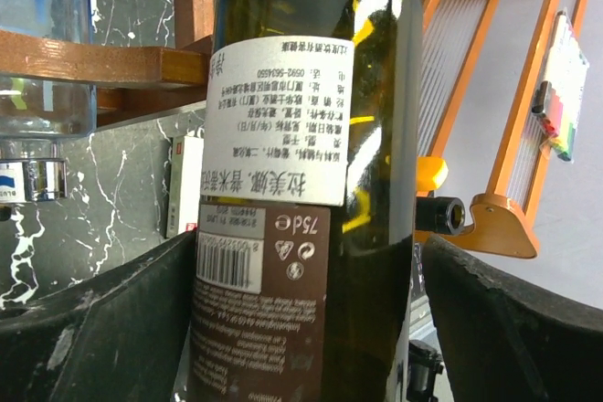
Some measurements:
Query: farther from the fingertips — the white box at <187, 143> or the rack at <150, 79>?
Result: the white box
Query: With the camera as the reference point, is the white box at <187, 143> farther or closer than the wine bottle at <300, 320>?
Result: farther
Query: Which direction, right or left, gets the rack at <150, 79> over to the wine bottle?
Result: right
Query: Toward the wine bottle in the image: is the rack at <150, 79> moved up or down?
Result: down
